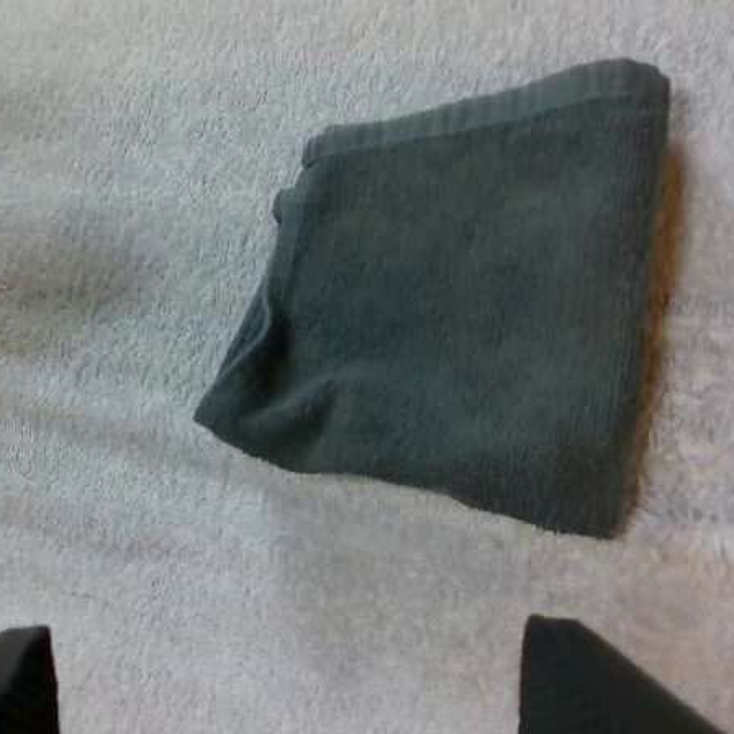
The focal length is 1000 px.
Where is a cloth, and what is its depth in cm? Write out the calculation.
Location: (439, 336)
Edge pixels: (404, 481), (493, 95)
Apparent size = √((493 - 404)² + (481 - 95)²) = 396 px
Actual size ≈ 15.0 cm
Depth = focal length · actual size / apparent size = 1000 · 15.0 / 396 = 37.9 cm
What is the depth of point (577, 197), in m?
0.352
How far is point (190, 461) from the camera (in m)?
0.423
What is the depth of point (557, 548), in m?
0.333
